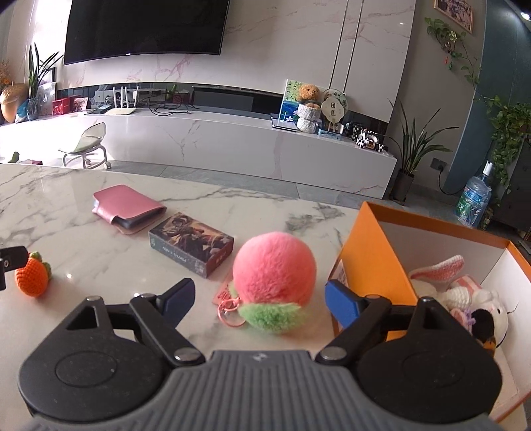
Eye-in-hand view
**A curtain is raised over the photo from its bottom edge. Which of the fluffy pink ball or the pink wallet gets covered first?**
the fluffy pink ball

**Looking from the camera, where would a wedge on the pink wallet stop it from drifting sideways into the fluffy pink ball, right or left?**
right

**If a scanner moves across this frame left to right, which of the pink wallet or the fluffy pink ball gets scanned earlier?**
the pink wallet

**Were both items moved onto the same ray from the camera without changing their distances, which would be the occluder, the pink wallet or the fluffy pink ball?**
the fluffy pink ball

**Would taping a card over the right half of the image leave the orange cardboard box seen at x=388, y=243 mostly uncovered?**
no

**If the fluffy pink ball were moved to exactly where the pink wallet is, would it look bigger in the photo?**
no

